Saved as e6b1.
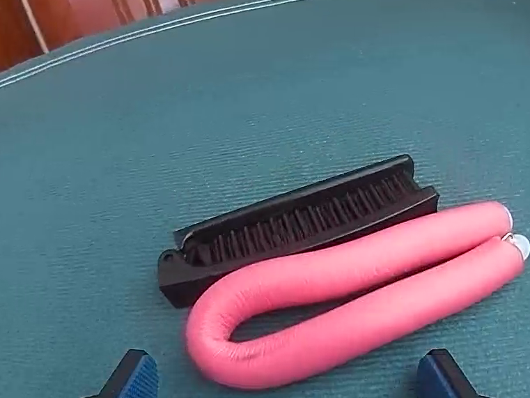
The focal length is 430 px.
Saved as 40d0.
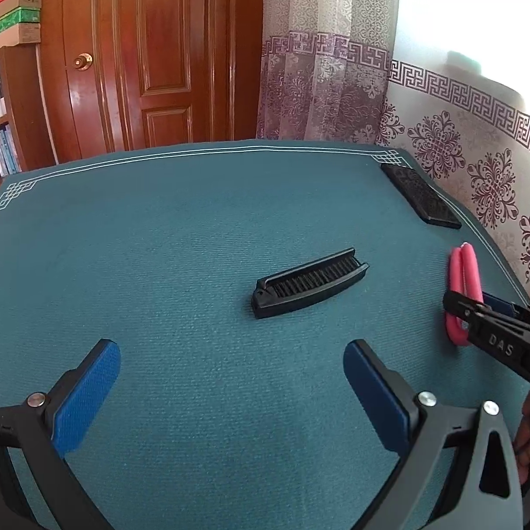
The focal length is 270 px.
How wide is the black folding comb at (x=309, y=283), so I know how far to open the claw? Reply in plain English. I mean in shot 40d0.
The black folding comb at (x=309, y=283) is approximately 1.2 inches in width.

